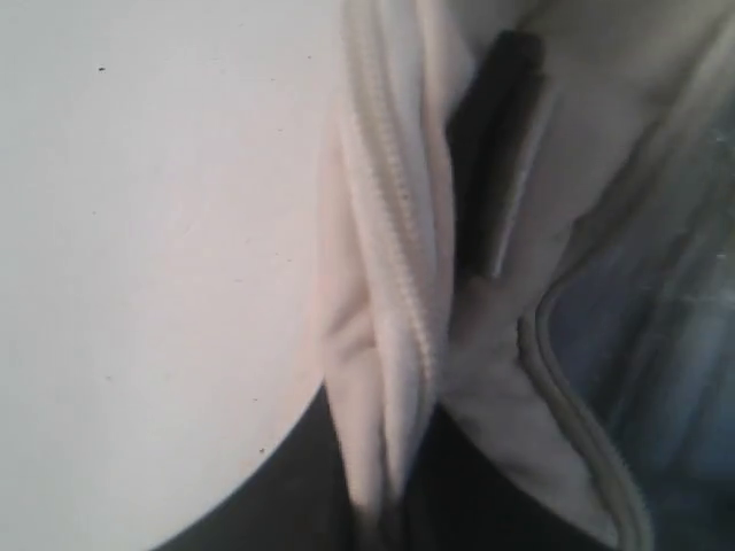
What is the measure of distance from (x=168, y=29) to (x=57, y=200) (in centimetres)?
7.6

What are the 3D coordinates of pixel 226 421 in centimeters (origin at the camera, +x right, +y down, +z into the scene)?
(-5.4, 6.7, 22.2)

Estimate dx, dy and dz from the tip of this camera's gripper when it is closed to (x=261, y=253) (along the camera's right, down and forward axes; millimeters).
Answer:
(-42, -31, 97)

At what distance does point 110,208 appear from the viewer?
0.703 feet

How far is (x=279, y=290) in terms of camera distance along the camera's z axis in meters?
0.22

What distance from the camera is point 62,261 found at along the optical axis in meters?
0.22

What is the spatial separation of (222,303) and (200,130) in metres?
0.07

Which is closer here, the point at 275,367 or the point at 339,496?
the point at 339,496

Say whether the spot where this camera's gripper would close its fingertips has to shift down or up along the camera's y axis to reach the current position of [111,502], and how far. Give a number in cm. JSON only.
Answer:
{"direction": "down", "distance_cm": 6.7}

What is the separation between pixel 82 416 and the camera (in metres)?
0.22

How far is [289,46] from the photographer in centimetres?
20.9

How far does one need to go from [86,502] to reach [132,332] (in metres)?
0.07

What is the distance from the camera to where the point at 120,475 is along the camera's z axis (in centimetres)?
22.3

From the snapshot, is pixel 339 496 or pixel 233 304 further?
pixel 233 304

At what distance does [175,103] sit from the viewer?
0.21m

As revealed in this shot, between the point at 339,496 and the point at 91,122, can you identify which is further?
the point at 91,122

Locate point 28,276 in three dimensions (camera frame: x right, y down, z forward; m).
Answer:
(-0.128, 0.010, 0.216)

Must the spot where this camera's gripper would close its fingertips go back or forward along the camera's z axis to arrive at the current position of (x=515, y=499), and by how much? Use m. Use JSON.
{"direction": "back", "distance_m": 0.050}

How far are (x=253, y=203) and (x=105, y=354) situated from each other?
3.21 inches

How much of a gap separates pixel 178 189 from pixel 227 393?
0.08 metres

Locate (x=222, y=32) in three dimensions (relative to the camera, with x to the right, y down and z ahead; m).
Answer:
(-0.053, -0.079, 0.208)

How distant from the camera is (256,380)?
22.1 cm

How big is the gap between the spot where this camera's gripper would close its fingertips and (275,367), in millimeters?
109

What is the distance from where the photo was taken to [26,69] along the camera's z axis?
0.21 m

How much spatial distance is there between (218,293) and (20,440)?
0.317 ft
